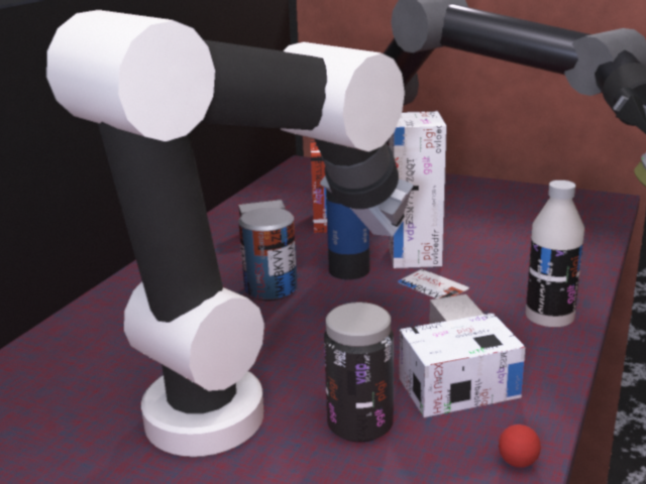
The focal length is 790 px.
Q: Any idea how far the box at (426, 198) is from the bottle at (555, 259)? Round it.
A: approximately 22cm
Q: What distance separates the bottle at (555, 259) from the camera? Round it.
A: approximately 95cm
Q: How long would a straight line from the jar at (359, 371) to the spot at pixel (461, 433) be? Round it.
A: approximately 14cm
